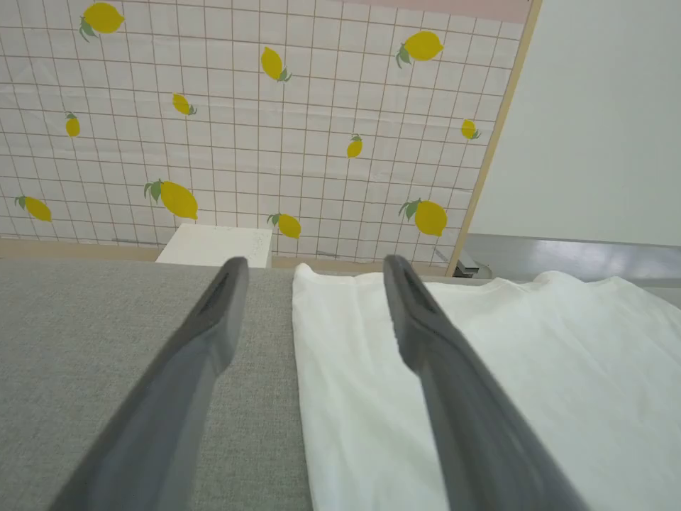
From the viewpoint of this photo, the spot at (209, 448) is 17.3 centimetres away.
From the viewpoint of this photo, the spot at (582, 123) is 94.8 centimetres away.
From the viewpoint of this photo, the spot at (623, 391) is 24.3 centimetres away.
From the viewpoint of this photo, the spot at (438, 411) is 7.3 centimetres away.
